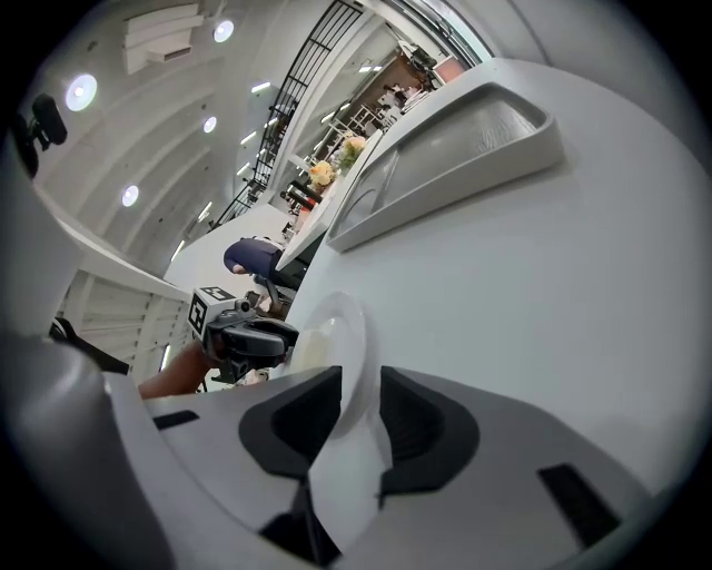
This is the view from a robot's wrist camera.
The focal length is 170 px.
Under 50 cm from the camera, the surface at <230, 302>? True or false?
Answer:
true
Distance from camera: which is greater, the surface at <280, 188> or the surface at <383, 165>?
Answer:
surface at <280, 188>
Quick one: the surface at <409, 390> nearer the lens than the surface at <427, 177>? True or false?
Answer:
true
What's the camera's distance to the surface at <502, 238>? Use cm. Just the number.
Answer:
8.2
Depth of the surface at <298, 189> from the viewer? Use cm. Just the number.
Answer:
78.7
Quick check: how far is the surface at <409, 390> from the surface at <230, 302>? Use cm. Just the number.
Answer:
30.4
If I drew a straight line from the surface at <427, 177> to the surface at <298, 189>, how long would it be? Use cm. Just the number.
Answer:
83.9
